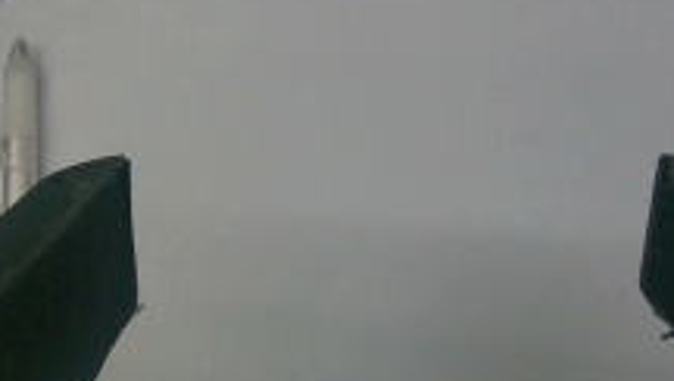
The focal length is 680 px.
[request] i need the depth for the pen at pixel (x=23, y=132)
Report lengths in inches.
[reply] 8.6 in
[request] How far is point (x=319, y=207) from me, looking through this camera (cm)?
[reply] 19.3 cm
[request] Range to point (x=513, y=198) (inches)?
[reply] 7.3 in
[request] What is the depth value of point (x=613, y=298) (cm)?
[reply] 16.7 cm
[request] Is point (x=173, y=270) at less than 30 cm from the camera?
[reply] Yes
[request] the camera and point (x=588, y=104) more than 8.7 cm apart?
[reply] Yes
